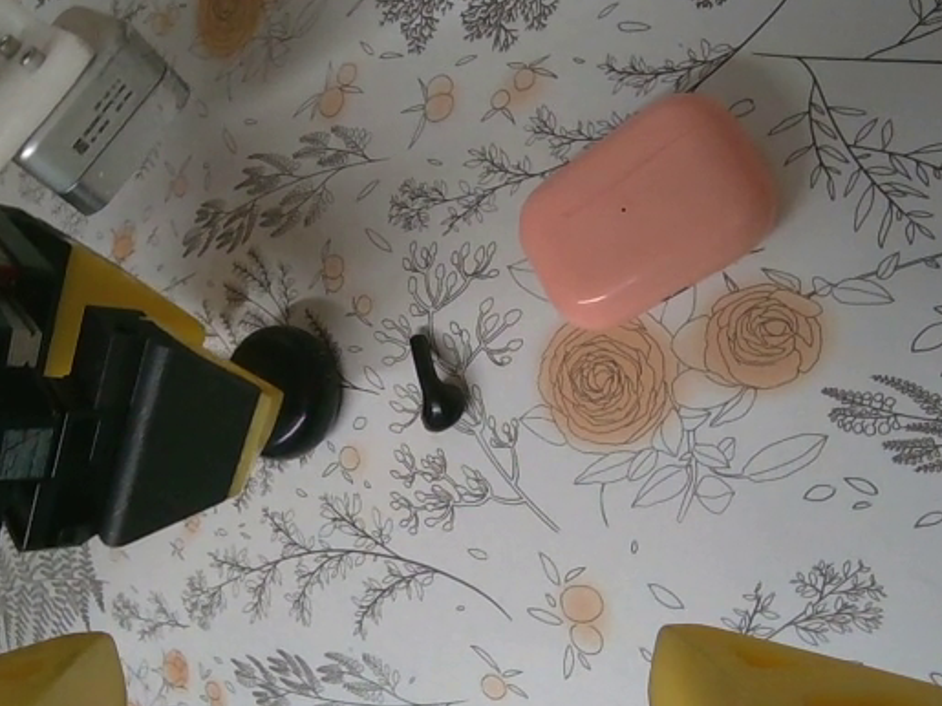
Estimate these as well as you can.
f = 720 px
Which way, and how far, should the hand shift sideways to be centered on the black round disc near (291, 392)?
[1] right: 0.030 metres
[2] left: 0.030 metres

2

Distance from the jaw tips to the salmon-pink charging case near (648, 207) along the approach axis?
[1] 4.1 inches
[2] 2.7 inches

1

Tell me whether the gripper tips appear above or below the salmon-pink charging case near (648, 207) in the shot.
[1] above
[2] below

2

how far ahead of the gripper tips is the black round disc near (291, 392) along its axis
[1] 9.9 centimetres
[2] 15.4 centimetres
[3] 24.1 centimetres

2

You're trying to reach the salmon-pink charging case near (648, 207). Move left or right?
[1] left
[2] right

2

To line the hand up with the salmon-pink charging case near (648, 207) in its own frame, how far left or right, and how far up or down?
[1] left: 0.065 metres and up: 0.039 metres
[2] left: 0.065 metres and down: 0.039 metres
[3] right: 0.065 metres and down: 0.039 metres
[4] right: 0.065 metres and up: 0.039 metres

4

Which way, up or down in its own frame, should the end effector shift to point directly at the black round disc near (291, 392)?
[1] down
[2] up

1

